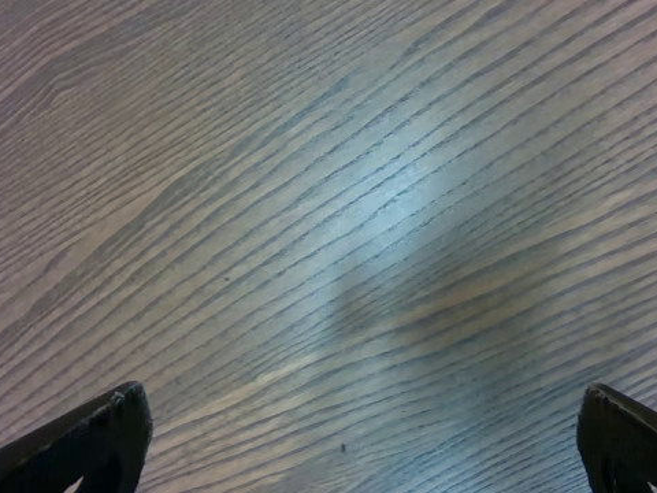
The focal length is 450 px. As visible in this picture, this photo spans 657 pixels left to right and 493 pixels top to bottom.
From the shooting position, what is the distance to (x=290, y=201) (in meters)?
0.241

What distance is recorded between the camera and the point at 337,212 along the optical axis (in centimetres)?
23.6

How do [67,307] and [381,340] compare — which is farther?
[67,307]

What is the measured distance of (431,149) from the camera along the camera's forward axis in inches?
8.82

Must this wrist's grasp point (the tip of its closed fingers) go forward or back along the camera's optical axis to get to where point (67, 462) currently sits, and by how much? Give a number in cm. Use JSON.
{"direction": "back", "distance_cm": 2.1}

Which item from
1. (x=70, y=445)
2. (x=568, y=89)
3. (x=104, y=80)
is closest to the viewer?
(x=70, y=445)

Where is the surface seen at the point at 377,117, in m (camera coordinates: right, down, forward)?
(0.026, -0.067, 0.230)

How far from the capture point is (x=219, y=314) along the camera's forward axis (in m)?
0.252

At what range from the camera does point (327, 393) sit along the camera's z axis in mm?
240

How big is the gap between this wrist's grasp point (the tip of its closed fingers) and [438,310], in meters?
0.140

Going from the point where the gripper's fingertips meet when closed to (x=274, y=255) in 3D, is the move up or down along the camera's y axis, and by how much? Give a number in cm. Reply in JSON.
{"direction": "up", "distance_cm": 3.0}

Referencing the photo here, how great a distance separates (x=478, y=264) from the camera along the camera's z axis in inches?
8.68

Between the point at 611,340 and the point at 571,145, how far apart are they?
98 mm

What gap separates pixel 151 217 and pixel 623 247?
0.251 metres

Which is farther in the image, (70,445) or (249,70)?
(249,70)

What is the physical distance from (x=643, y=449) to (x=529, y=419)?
164 millimetres

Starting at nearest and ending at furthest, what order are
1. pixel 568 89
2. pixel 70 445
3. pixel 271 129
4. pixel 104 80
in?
pixel 70 445, pixel 568 89, pixel 271 129, pixel 104 80

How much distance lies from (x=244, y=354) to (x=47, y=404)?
5.13 inches

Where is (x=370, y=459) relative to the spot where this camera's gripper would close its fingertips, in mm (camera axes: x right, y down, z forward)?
(16, 79, 141)

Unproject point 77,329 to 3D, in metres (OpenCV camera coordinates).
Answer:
(-0.147, 0.049, 0.272)

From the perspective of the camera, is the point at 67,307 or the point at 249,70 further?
the point at 67,307

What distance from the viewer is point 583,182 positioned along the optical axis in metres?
0.208

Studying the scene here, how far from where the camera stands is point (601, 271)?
8.18 inches

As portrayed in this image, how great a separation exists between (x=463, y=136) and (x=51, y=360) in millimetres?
270

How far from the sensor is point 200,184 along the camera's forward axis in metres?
0.253

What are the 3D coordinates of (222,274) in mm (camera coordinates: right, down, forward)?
(-58, 15, 251)
